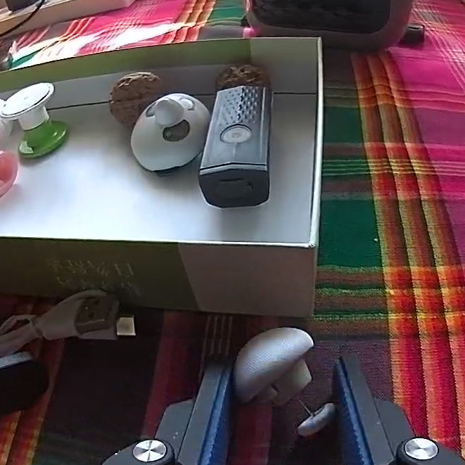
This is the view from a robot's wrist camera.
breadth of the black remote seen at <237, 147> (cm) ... 2.6
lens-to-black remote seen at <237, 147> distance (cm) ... 16.3
